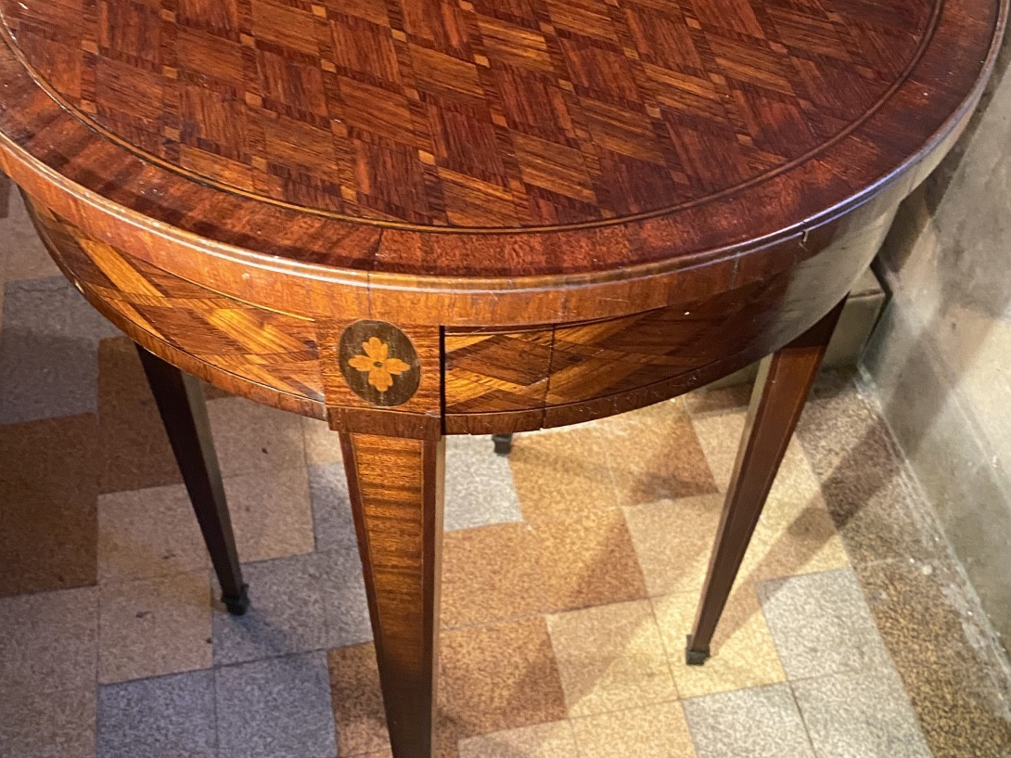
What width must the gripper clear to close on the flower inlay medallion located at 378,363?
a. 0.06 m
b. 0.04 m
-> a.
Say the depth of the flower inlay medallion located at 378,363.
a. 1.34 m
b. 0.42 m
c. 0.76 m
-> a.
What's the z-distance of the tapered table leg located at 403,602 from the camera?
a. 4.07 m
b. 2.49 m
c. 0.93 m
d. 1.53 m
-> d.
